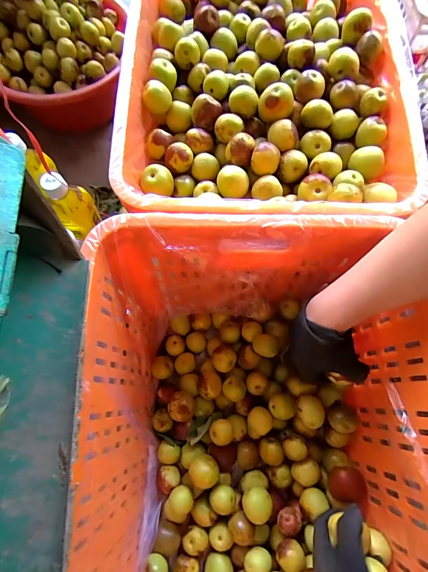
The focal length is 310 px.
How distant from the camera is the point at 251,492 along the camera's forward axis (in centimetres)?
42.3

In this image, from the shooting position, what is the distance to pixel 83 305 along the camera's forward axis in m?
0.21

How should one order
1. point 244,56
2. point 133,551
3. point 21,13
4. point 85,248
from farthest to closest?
point 21,13, point 244,56, point 133,551, point 85,248

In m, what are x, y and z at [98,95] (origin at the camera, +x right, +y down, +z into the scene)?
(-0.221, -0.363, 0.612)

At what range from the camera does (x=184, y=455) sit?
1.524 ft

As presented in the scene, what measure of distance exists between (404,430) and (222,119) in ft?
1.48

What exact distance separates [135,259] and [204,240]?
9.3cm

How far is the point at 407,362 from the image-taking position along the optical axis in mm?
353

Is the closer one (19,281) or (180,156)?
(19,281)

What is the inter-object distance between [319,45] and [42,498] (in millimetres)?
630

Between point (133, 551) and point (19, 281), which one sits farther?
point (133, 551)

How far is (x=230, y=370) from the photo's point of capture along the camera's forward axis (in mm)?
499

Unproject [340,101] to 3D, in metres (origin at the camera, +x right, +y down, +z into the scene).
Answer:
(0.176, -0.256, 0.448)

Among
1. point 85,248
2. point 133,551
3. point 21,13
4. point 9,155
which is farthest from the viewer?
point 21,13

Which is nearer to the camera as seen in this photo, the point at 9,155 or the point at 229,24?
the point at 9,155

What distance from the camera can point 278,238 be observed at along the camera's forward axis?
35.7 centimetres

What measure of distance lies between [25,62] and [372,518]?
3.048 ft

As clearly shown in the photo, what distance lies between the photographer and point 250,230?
35.0 cm

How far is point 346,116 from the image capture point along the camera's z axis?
0.44 m

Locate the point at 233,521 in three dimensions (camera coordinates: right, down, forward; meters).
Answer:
(0.027, 0.327, 0.422)

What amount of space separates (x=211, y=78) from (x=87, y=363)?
41.9 centimetres

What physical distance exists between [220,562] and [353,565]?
0.22 meters

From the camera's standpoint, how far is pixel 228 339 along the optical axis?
506 millimetres
